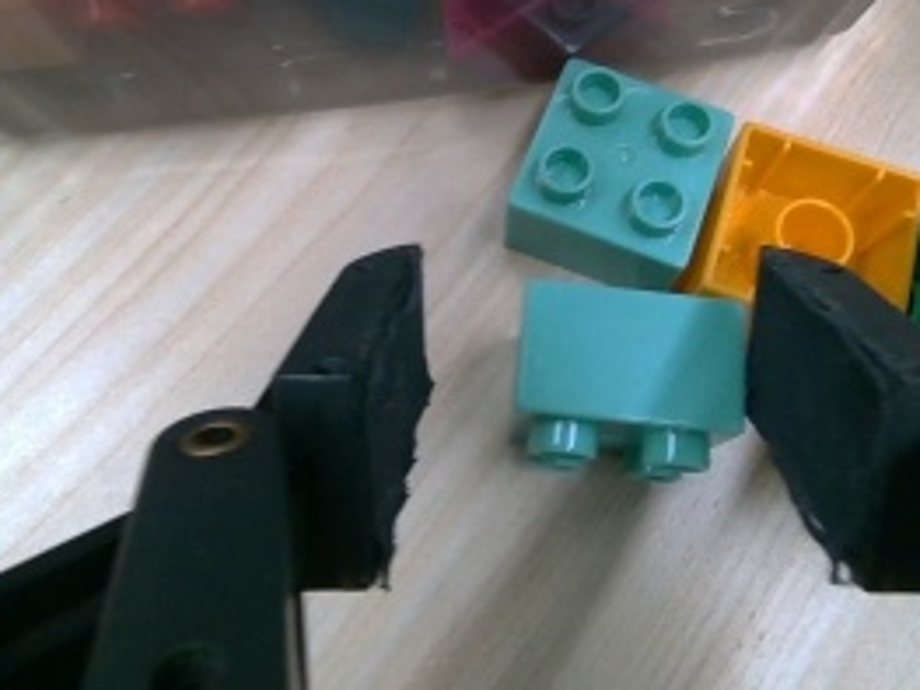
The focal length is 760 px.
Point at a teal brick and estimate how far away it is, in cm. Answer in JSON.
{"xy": [631, 387], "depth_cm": 9.7}
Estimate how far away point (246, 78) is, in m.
0.136
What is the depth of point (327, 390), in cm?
7.2
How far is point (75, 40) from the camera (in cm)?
12.0
